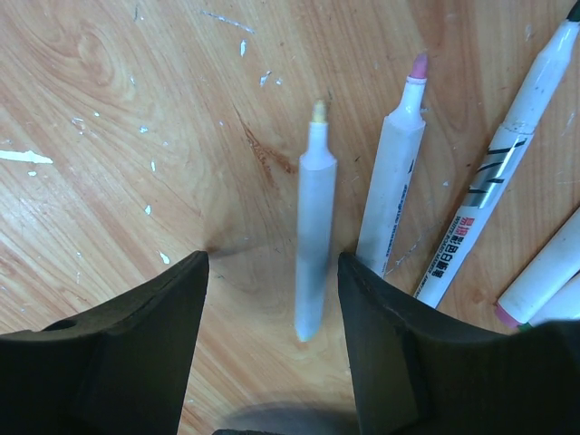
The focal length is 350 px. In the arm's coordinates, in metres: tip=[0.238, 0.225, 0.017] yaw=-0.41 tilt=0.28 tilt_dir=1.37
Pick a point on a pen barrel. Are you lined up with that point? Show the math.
Pen barrel: pixel (317, 183)
Going straight down, the gripper lands at: (272, 256)
Offset right in the image ~ 0.017 m
Offset up in the image ~ 0.040 m
Image right, in the arm's axes = (cos(yaw), sin(yaw)) = (cos(-0.41), sin(-0.41)) = (0.917, -0.399)
Image up, in the arm's axes = (-sin(yaw), cos(yaw)) = (0.399, 0.917)
Move = offset right * image right + offset up * image up = 0.017 * (0.917, -0.399) + 0.040 * (0.399, 0.917) = (0.032, 0.030) m
New position = tip + move = (0.238, 0.225) + (0.032, 0.030) = (0.270, 0.255) m
Length of the move = sqrt(0.032**2 + 0.030**2) = 0.044 m
Lined up (within 0.02 m)? 0.044 >= 0.02, so no
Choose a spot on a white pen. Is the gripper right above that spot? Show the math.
White pen: pixel (514, 135)
Going straight down, the gripper lands at: (272, 256)
Offset right in the image ~ 0.075 m
Offset up in the image ~ 0.061 m
Image right, in the arm's axes = (cos(yaw), sin(yaw)) = (cos(-0.41), sin(-0.41)) = (0.917, -0.399)
Image up, in the arm's axes = (-sin(yaw), cos(yaw)) = (0.399, 0.917)
Move = offset right * image right + offset up * image up = 0.075 * (0.917, -0.399) + 0.061 * (0.399, 0.917) = (0.093, 0.026) m
New position = tip + move = (0.238, 0.225) + (0.093, 0.026) = (0.331, 0.251) m
Length of the move = sqrt(0.093**2 + 0.026**2) = 0.097 m
Lined up (within 0.02 m)? 0.097 >= 0.02, so no
